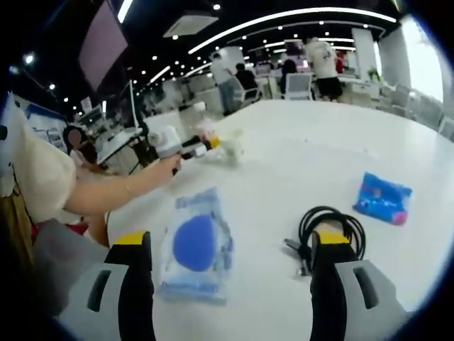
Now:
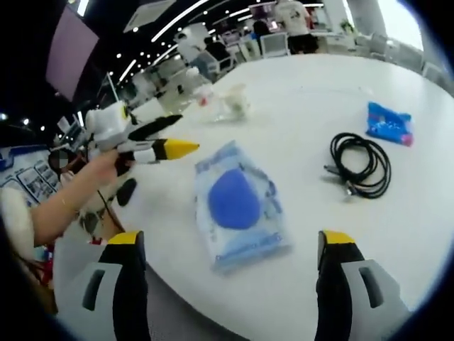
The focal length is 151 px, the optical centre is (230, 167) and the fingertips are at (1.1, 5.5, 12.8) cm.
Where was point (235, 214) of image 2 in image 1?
[191, 255]
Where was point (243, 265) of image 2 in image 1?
[180, 298]
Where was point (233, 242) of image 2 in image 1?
[179, 277]
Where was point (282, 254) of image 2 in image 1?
[214, 303]
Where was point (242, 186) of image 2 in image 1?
[206, 233]
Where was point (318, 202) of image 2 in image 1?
[266, 270]
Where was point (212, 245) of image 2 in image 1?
[164, 272]
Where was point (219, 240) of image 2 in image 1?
[170, 271]
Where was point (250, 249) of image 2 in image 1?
[189, 288]
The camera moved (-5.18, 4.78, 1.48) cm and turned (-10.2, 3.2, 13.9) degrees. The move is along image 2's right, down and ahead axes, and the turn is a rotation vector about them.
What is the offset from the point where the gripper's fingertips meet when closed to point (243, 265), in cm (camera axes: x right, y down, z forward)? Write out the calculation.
In image 1: (180, 298)
Lens distortion: too large to triangulate
Depth by eye ≈ 16.5 cm
Right of the camera ≈ 1.8 cm
Down from the camera ≈ 12.6 cm
From the fingertips = (right, down, depth) − fingertips = (1.8, 12.6, 16.5) − (1.1, 5.5, 12.8) = (0.7, 7.1, 3.7) cm
If I closed now, would that point be between the fingertips? no
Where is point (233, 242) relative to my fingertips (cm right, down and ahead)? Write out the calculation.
In image 1: (179, 277)
Lens distortion: too large to triangulate
Depth by eye ≈ 18.3 cm
Right of the camera ≈ 0.5 cm
Down from the camera ≈ 10.0 cm
From the fingertips = (right, down, depth) − fingertips = (0.5, 10.0, 18.3) − (1.1, 5.5, 12.8) = (-0.6, 4.5, 5.5) cm
If I closed now, would that point be between the fingertips? no
